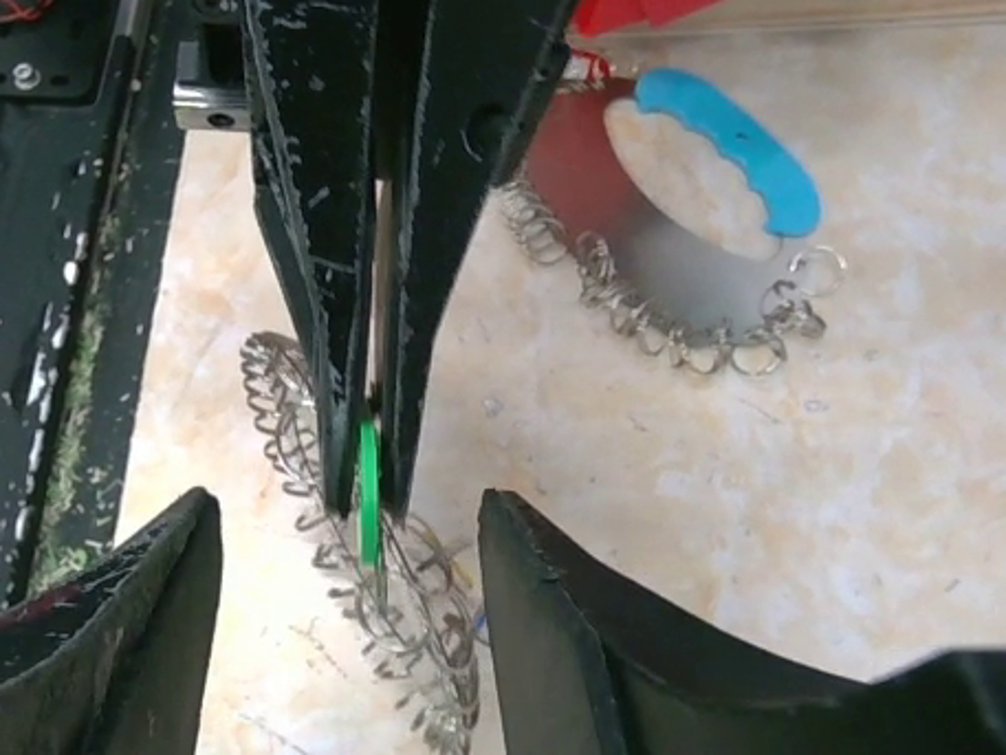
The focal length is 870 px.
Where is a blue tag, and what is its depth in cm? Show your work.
Position in the image: (731, 144)
Edges: (651, 71), (816, 227)
Size in the image = √((816 - 651)² + (227 - 71)²) = 227 px
Real size ≈ 11.6 cm
Distance = focal length · real size / size in the image = 870 · 11.6 / 227 = 44.5 cm
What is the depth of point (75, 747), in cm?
7.6
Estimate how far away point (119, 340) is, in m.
0.428
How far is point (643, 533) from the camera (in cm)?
37.3
